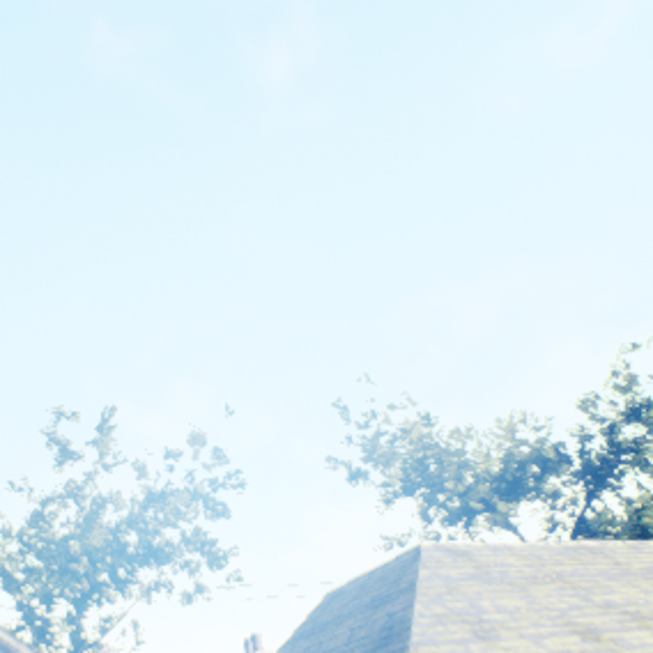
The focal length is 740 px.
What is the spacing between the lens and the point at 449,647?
1382 cm

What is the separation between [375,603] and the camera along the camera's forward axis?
1800 centimetres

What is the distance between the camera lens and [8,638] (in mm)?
8748

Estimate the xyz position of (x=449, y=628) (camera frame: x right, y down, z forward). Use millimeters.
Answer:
(2476, 6291, 14681)

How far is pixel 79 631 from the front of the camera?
81.6 feet

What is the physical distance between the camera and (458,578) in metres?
17.7

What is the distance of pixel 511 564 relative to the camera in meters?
19.5

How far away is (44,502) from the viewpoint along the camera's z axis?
78.0ft

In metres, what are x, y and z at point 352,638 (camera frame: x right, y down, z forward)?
(0.61, 7.54, 16.80)

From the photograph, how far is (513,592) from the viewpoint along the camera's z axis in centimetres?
1749

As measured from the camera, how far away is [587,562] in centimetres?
2090
